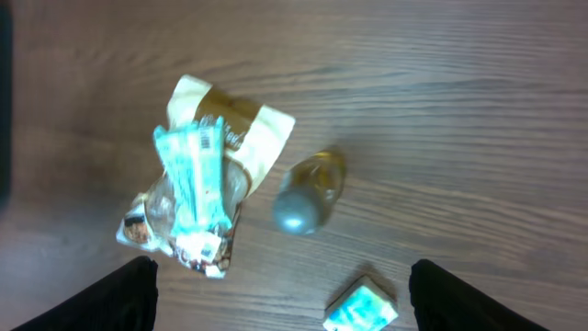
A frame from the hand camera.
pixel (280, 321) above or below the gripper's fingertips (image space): Below.
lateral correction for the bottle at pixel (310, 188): Right.
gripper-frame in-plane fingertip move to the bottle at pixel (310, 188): 1 centimetre to the right and 3 centimetres down.
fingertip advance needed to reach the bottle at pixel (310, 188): 11 centimetres.
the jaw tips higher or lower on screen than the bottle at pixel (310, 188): Lower.
